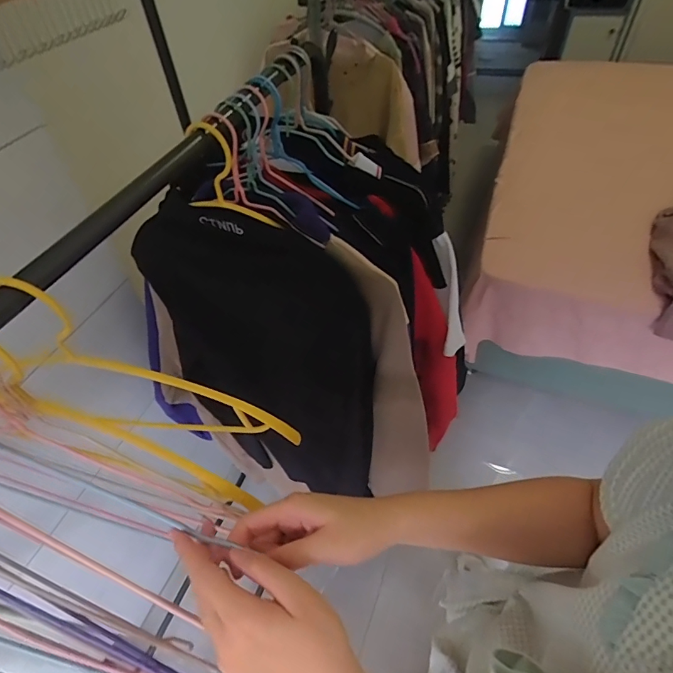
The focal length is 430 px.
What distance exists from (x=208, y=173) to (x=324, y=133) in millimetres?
182

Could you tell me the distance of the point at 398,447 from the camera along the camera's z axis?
711mm

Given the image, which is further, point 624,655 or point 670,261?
point 670,261

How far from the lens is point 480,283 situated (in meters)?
1.306

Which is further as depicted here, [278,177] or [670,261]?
[670,261]

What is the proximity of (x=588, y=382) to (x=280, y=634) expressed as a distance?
59.61 inches

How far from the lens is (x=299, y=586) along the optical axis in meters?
0.273

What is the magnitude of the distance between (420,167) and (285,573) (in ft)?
4.507

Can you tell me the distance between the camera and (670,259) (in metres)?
1.146

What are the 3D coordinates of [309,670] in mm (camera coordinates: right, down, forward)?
(-16, 196, 253)

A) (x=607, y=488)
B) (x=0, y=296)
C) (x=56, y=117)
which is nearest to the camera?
(x=0, y=296)

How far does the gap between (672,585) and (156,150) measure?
87.9 centimetres

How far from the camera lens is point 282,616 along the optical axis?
26.1 centimetres

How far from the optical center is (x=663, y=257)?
1.155 meters

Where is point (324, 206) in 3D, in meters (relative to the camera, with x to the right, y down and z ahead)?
(-0.017, -0.174, 0.565)

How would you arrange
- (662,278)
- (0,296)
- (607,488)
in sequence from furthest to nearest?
1. (662,278)
2. (607,488)
3. (0,296)

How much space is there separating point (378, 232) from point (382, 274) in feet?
0.254

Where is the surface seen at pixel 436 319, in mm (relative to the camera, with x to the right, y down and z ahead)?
(159, -29, 693)

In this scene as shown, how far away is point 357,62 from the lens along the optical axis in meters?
1.191

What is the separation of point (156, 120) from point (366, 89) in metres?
0.730

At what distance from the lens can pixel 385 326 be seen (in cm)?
55.6

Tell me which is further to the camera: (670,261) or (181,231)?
(670,261)

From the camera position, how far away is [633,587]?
0.247 metres
